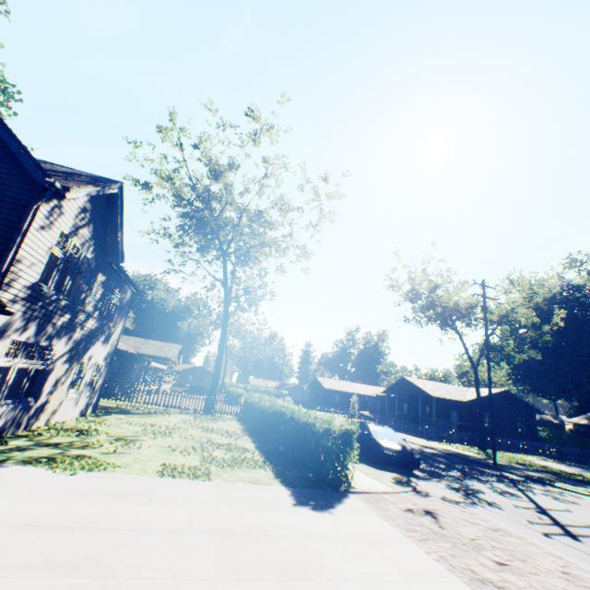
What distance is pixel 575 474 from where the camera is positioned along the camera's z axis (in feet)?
63.5

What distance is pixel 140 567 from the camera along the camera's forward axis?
12.6 feet

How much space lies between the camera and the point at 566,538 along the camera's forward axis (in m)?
7.23

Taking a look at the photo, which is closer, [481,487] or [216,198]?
[481,487]

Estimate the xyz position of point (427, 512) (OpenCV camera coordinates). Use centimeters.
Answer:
(338, 555, 754)

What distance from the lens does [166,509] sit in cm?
562

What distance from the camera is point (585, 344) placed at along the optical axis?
43562 millimetres

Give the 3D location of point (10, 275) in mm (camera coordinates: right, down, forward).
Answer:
(-7351, -512, 7625)

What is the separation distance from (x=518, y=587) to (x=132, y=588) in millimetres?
5712

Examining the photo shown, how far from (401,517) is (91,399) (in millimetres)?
15060

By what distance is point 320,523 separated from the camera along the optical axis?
6.04m

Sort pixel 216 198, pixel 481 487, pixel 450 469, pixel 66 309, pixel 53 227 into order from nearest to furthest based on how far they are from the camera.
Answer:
1. pixel 53 227
2. pixel 66 309
3. pixel 481 487
4. pixel 450 469
5. pixel 216 198

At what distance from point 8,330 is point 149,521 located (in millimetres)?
6698

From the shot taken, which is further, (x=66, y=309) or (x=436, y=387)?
(x=436, y=387)

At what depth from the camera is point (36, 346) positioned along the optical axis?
9828 millimetres

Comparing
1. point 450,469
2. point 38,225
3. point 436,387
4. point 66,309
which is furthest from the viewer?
point 436,387

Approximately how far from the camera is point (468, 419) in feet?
115

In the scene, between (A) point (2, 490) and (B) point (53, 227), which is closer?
(A) point (2, 490)

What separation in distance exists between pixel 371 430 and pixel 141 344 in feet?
114

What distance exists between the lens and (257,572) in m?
4.12

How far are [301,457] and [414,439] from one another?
2104 cm

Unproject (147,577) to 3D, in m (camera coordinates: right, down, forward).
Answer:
(-1.84, 3.52, 3.68)

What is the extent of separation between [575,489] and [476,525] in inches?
451
